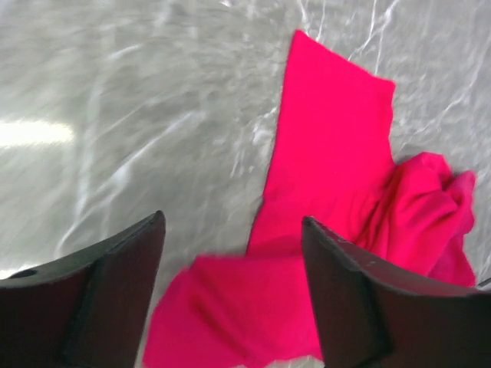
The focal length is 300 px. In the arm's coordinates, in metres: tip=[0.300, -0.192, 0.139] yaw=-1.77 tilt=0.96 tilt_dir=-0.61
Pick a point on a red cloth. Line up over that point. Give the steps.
Red cloth: pixel (231, 310)
Going straight down, the gripper lands at: (165, 201)
Gap right in the picture ≈ 0.054 m
Gap up in the picture ≈ -0.101 m
Picture right, in the arm's axes = (cos(yaw), sin(yaw)) = (cos(-1.77), sin(-1.77)) = (-0.198, -0.980)
Picture up, in the arm's axes = (-sin(yaw), cos(yaw)) = (0.980, -0.198)
Move = gap right × picture right + gap up × picture up = 0.054 × (-0.198, -0.980) + (-0.101) × (0.980, -0.198) = (-0.110, -0.033) m
Goal = tip + move = (0.300, -0.192) + (-0.110, -0.033) = (0.190, -0.225) m
Length of the move = √((-0.110)² + (-0.033)²) = 0.115 m
Already lined up (within 0.02 m)? 0.115 ≥ 0.02, so no
